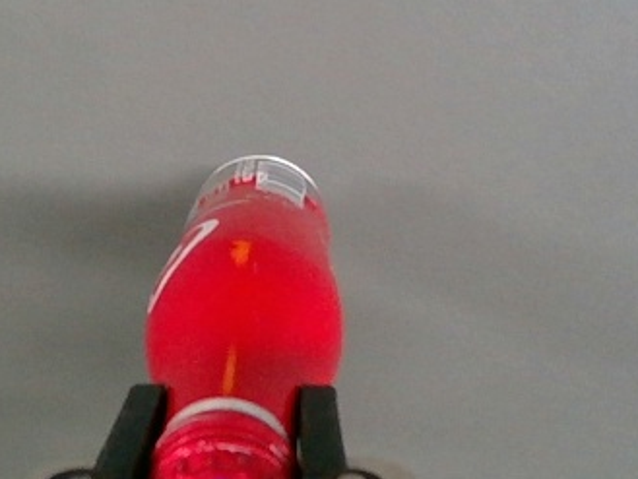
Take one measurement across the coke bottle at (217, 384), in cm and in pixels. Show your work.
Actual span ≈ 3.4 cm
Edge pixels: (156, 383), (327, 386)
Span in the image = √((327 − 156)² + (386 − 383)²) = 171 px
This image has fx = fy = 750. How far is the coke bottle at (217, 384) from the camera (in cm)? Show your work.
Depth = focal length × actual span / span in the image = 750 × 3.4 / 171 = 14.9 cm
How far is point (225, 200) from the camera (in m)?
0.221
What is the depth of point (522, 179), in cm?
37.2
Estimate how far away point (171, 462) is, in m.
0.117
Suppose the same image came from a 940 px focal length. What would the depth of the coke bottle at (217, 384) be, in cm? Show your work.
Depth = focal length × actual span / span in the image = 940 × 3.4 / 171 = 18.7 cm
